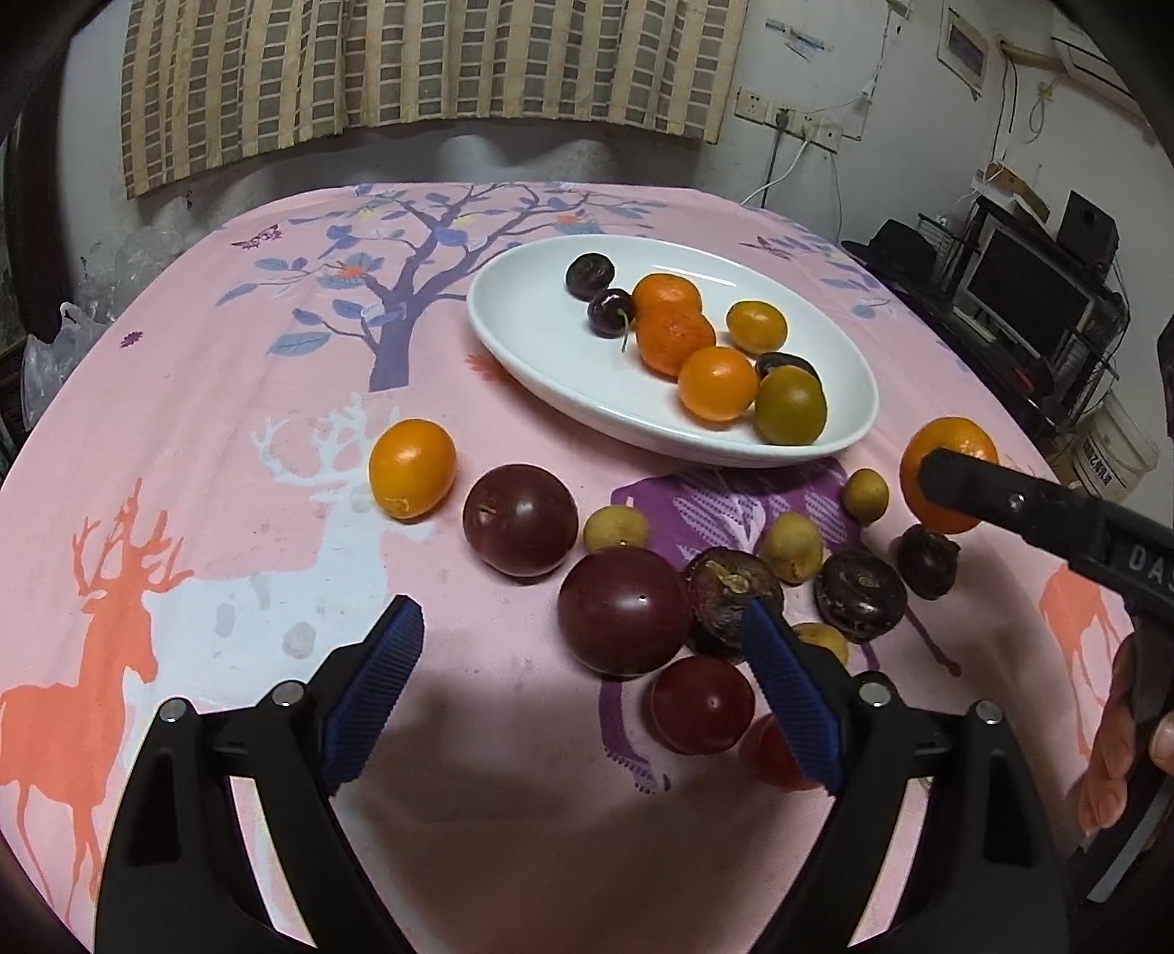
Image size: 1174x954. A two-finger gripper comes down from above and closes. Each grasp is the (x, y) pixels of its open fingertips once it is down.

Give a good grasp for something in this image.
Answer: [[529, 611], [767, 693]]

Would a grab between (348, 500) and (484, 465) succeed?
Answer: Yes

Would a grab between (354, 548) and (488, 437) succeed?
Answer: Yes

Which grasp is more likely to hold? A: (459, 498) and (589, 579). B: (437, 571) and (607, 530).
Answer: B

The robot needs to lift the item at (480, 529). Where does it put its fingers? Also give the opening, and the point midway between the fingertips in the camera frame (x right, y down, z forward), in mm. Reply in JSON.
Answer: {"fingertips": [[440, 532], [601, 541]], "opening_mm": 59, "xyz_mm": [-22, 19, 161]}

